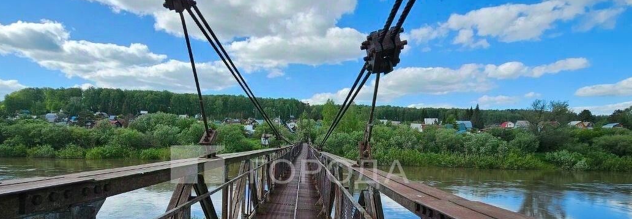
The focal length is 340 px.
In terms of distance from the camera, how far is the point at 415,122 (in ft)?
245

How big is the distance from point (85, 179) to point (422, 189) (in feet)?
5.85

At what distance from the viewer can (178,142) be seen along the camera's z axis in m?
35.3

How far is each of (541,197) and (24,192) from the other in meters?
23.2

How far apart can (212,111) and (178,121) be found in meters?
32.7

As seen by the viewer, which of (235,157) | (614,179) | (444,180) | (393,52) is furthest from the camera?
(614,179)

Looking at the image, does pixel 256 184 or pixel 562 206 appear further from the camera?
pixel 562 206

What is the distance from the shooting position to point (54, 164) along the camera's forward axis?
24.9 meters

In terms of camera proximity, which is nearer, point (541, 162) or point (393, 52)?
point (393, 52)

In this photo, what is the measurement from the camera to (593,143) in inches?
1613

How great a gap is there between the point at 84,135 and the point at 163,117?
1016 cm

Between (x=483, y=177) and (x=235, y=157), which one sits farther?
(x=483, y=177)

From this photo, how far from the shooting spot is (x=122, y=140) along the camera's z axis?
33.3 meters

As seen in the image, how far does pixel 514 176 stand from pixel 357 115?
30.8 metres

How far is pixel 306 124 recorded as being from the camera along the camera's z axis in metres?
65.1

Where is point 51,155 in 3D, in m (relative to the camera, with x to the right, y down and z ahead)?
(-25.18, 4.37, 30.26)

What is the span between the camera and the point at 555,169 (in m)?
34.2

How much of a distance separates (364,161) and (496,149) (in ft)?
121

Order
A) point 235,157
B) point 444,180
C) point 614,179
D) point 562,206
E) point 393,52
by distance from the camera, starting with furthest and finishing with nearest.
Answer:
1. point 614,179
2. point 444,180
3. point 562,206
4. point 235,157
5. point 393,52

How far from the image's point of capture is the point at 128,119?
56100 millimetres

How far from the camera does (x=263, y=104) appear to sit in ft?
237

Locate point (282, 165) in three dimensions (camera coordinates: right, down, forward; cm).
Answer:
(-102, 168, 1011)

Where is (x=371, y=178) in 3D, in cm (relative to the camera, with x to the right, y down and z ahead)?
(37, 47, 234)
